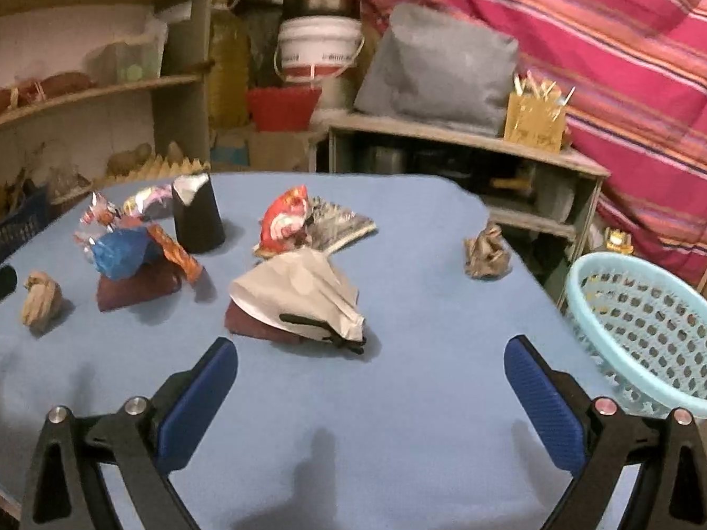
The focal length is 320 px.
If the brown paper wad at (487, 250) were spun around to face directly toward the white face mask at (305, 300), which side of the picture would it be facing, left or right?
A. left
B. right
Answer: A
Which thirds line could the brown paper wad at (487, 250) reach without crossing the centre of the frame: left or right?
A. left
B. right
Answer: B
